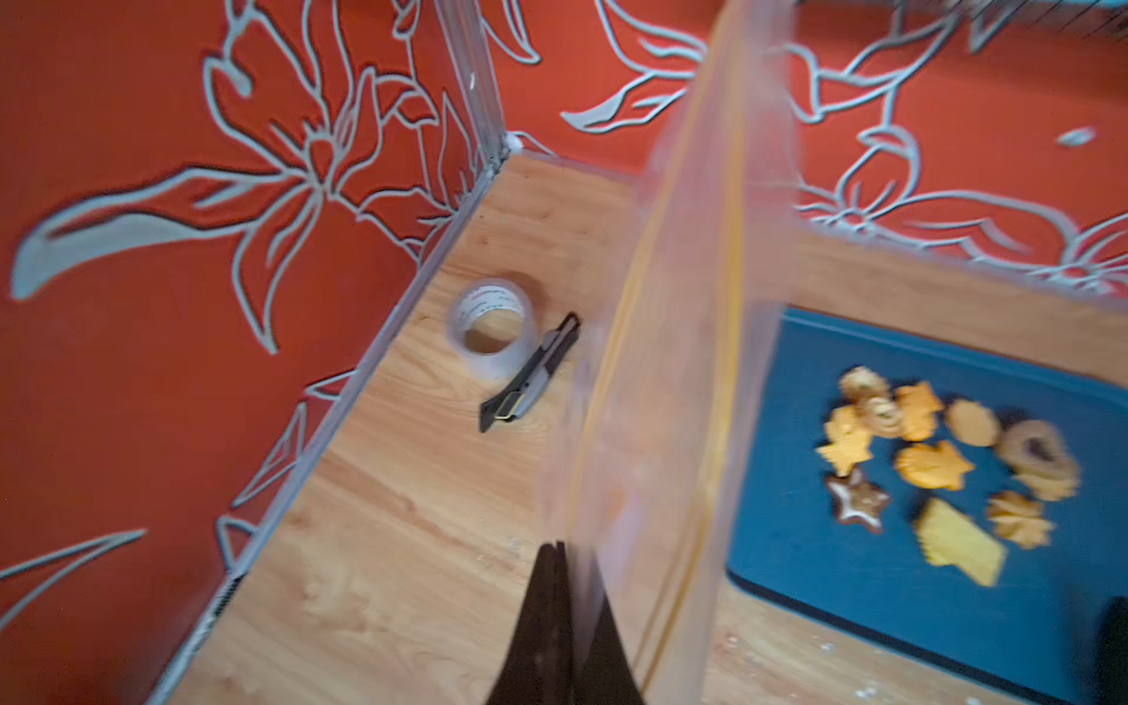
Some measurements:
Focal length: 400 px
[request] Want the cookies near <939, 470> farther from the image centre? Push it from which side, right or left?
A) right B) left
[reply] B) left
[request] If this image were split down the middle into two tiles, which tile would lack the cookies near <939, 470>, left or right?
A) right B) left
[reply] B) left
